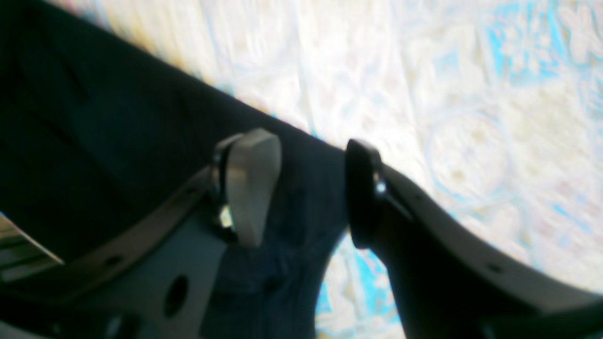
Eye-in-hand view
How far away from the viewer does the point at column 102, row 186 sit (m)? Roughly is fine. 0.21 metres from the camera.
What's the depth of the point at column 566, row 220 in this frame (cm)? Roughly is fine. Estimated at 24 centimetres.
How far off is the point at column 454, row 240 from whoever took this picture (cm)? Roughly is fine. I'd estimate 6 centimetres.
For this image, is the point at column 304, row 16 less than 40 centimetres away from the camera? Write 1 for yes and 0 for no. 1
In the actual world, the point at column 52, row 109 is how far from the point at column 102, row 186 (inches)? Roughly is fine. ~3 inches
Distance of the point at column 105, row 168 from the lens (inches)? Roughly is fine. The camera is 8 inches from the point at column 105, row 168.
